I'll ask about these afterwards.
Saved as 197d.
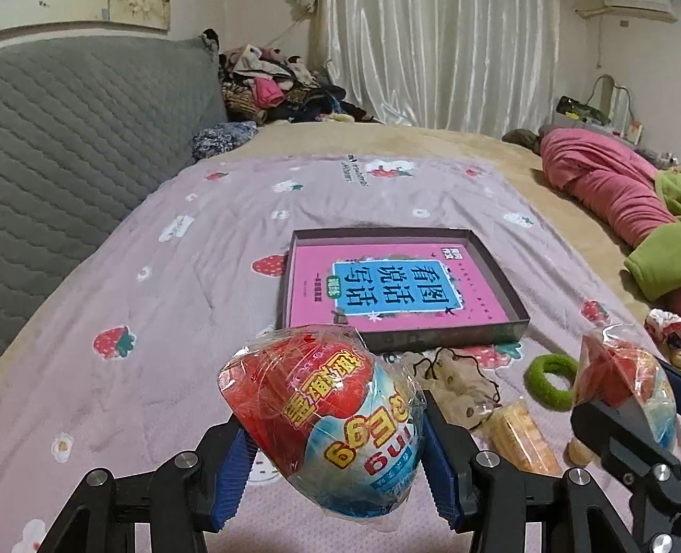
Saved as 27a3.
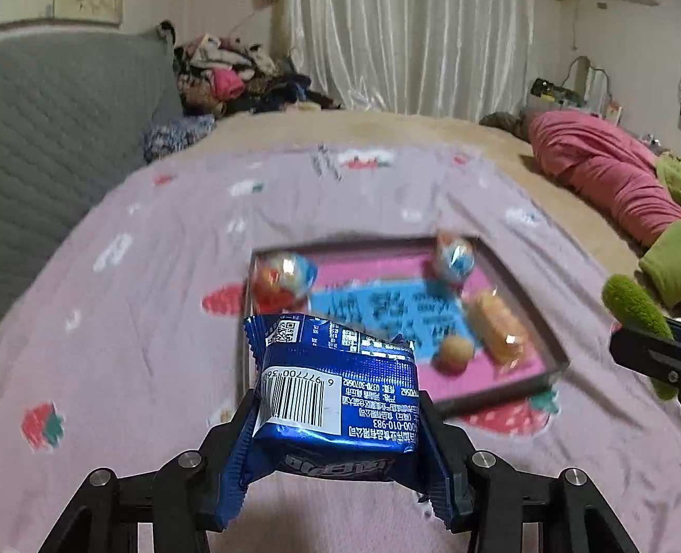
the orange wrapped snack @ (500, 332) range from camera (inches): 11.2
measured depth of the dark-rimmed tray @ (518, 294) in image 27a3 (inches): 13.4
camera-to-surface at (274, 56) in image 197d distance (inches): 67.6
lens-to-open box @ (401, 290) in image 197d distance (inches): 17.2
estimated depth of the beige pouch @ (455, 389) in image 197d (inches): 10.8
